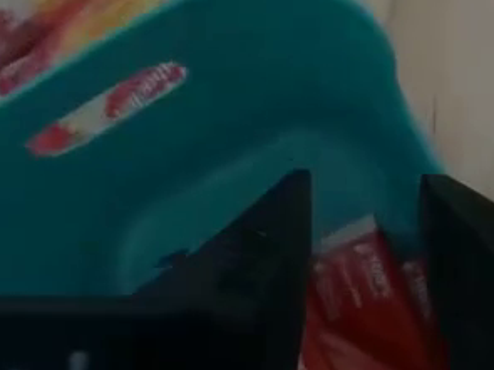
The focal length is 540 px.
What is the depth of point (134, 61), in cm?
17.2
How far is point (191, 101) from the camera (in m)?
0.21
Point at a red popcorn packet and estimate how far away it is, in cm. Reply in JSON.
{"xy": [370, 315], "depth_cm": 20.1}
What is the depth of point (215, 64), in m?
0.20
